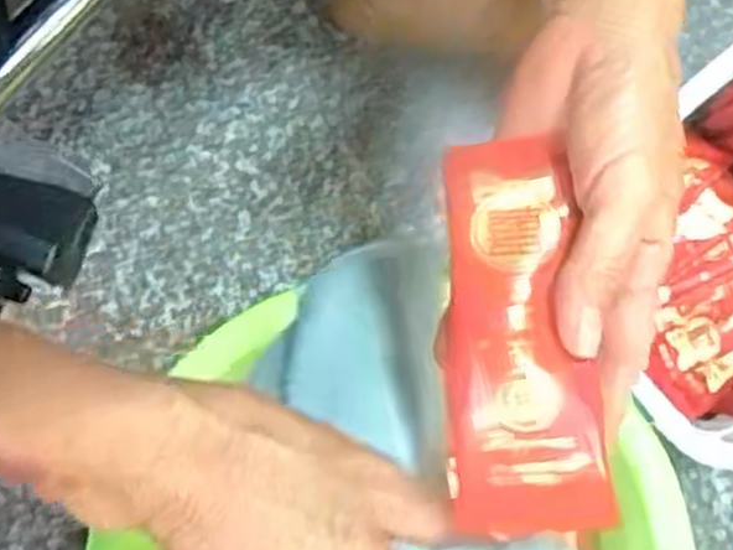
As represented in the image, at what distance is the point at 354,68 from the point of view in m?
0.634

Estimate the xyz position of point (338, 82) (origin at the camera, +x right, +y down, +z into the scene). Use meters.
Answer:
(-0.020, -0.139, 0.634)

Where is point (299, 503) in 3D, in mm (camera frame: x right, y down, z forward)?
(-20, 66, 271)

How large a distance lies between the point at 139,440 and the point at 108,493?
20 mm

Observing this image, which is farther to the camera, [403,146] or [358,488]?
[403,146]

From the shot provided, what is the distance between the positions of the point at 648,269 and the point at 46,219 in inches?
7.90

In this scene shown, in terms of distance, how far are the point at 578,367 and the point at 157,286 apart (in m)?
0.418

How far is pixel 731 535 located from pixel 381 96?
1.270 ft

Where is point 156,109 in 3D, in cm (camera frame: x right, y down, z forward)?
(-15.8, -12.5, 66.6)

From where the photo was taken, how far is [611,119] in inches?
11.59

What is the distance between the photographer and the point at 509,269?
0.308 m

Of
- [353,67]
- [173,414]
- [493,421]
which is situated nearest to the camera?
[173,414]

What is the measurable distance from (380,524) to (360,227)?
36.9cm

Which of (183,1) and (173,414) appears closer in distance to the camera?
(173,414)

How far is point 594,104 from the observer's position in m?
0.300

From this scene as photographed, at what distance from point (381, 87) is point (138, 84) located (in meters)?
0.185

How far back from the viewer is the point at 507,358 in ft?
0.985

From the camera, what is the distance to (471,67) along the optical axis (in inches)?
26.31

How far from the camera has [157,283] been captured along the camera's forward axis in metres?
0.657

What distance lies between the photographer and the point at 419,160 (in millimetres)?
647

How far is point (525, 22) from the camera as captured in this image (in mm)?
643

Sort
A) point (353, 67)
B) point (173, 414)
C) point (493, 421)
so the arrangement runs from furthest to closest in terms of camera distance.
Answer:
point (353, 67)
point (493, 421)
point (173, 414)

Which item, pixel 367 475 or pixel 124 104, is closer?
pixel 367 475
